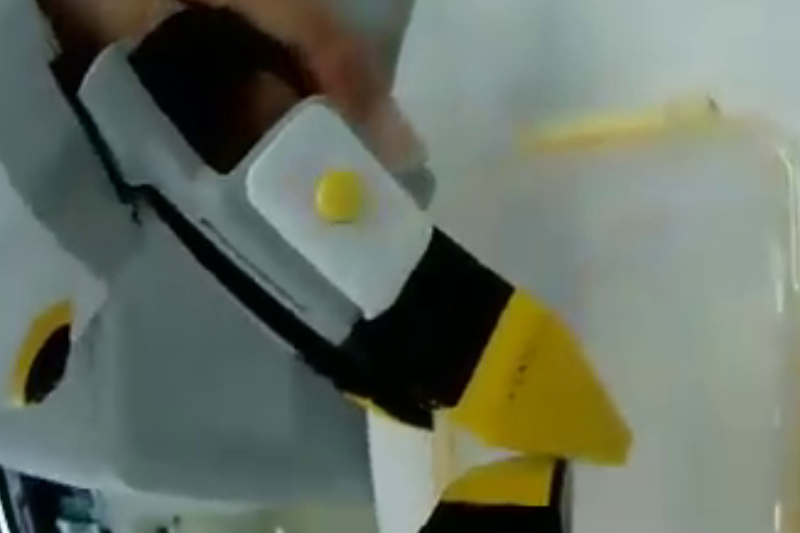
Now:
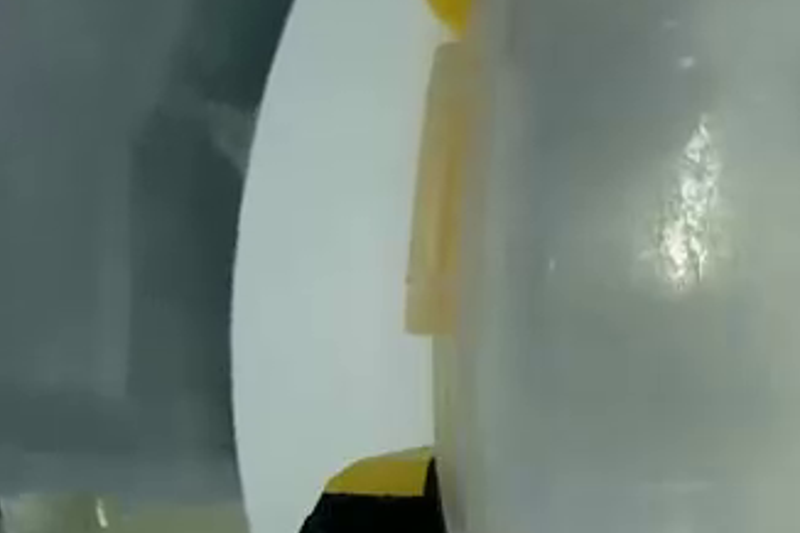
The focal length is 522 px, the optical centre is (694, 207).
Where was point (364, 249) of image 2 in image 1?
hidden
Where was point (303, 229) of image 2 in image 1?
hidden
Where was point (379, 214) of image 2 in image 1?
hidden
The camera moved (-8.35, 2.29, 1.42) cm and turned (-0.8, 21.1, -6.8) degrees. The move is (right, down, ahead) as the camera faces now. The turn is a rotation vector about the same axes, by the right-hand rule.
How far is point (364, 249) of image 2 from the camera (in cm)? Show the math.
Match in image 1: hidden, so can't triangulate
Estimated depth ~ 15.9 cm
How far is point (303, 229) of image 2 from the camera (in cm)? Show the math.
Match in image 1: hidden, so can't triangulate
Estimated depth ~ 15.9 cm
